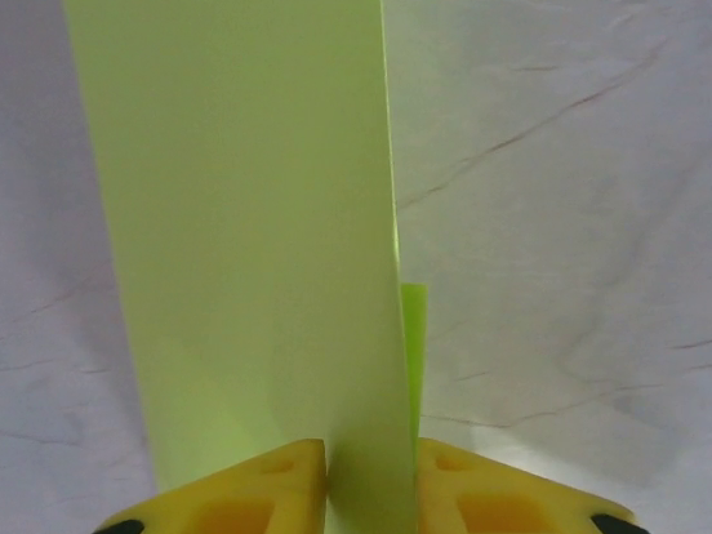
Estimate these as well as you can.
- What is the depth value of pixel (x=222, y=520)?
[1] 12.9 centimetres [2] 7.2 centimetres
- 2
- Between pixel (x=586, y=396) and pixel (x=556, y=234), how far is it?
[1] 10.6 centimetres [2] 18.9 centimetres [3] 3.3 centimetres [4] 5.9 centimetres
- 3
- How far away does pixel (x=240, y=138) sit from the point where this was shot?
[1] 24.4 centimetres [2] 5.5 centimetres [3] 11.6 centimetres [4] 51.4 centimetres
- 3
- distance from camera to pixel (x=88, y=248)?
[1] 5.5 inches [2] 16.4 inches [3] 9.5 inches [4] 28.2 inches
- 1
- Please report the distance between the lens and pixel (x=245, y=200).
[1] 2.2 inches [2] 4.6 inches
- 2
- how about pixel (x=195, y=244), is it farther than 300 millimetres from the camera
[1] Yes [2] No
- 2
